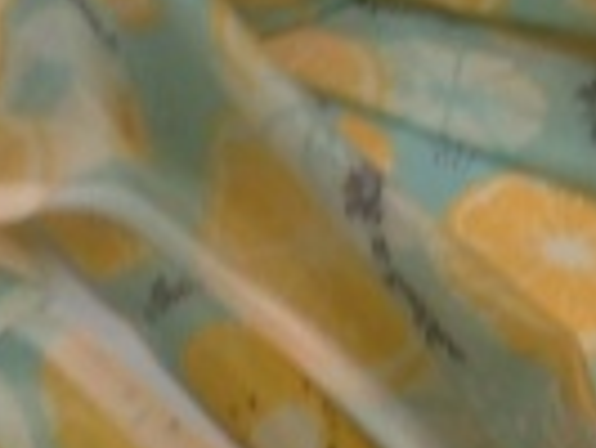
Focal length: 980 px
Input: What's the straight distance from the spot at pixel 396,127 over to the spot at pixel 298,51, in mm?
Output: Approximately 31 mm
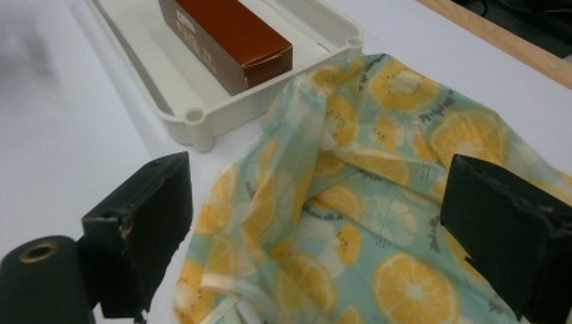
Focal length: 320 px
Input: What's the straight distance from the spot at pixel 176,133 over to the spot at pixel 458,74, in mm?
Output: Approximately 285 mm
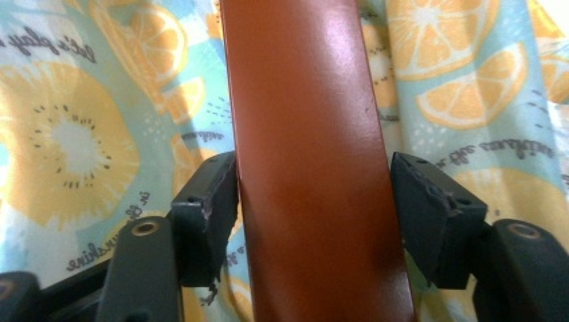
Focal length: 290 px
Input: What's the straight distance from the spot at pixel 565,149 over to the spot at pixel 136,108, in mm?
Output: Approximately 163 mm
